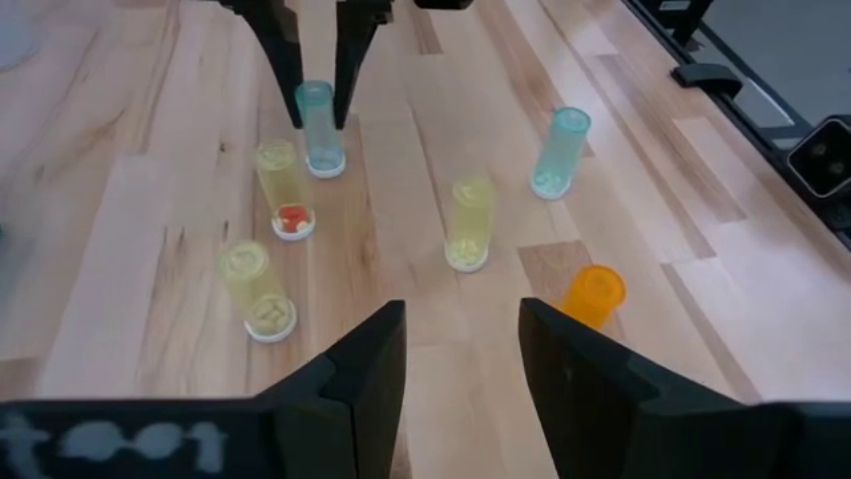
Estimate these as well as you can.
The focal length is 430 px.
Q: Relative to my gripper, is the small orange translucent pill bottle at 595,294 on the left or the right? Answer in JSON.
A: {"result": "right"}
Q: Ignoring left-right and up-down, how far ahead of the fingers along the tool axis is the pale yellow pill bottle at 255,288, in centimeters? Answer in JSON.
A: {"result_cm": 7.9}
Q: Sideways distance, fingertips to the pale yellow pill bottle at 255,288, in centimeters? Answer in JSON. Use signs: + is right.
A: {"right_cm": -8.8}
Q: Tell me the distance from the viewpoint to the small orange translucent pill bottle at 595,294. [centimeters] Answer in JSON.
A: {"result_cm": 19.1}
